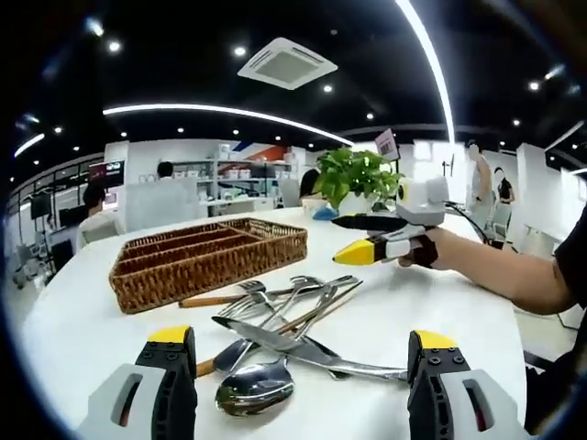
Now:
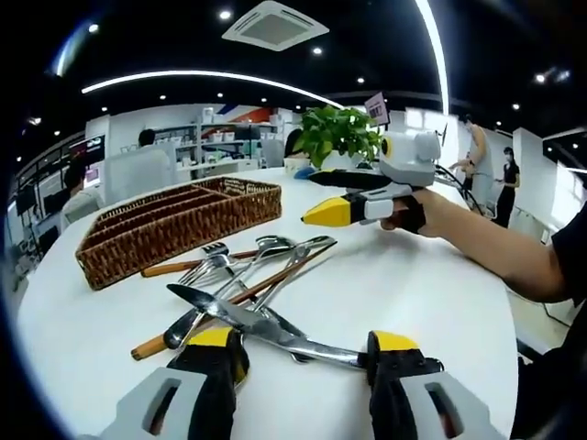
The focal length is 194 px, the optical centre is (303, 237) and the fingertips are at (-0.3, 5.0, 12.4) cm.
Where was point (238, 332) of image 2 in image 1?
[283, 357]
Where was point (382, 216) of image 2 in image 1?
[400, 255]
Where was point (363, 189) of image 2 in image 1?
[383, 231]
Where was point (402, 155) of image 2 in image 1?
[416, 199]
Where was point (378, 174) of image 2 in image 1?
[395, 217]
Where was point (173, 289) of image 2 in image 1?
[218, 321]
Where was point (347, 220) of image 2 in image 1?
[371, 259]
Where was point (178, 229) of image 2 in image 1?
[215, 266]
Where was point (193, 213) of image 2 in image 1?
[229, 252]
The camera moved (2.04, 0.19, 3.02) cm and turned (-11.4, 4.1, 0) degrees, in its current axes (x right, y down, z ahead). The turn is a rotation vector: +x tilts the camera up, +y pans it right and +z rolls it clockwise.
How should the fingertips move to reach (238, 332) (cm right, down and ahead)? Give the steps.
Match in image 1: (283, 357)
Lens distortion: too large to triangulate
Depth ≈ 11.9 cm
Right of the camera ≈ -4.6 cm
Down from the camera ≈ 6.7 cm
Offset = (right, down, depth) - fingertips = (-4.6, 6.7, 11.9) - (-0.3, 5.0, 12.4) = (-4.3, 1.7, -0.5) cm
If I closed now, would that point be between the fingertips? maybe
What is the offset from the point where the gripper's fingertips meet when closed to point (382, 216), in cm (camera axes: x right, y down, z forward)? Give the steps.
Match in image 1: (400, 255)
Lens distortion: small
With the camera's turn undone = (400, 255) rotated by (11.4, -4.1, 0) degrees = (383, 216)
Shift in x = 383 - 382 = 1 px, too small to triangulate
Depth ≈ 19.6 cm
Right of the camera ≈ 8.4 cm
Down from the camera ≈ -2.2 cm
Offset = (right, down, depth) - fingertips = (8.4, -2.2, 19.6) - (-0.3, 5.0, 12.4) = (8.7, -7.2, 7.2) cm
If I closed now, would that point be between the fingertips? no
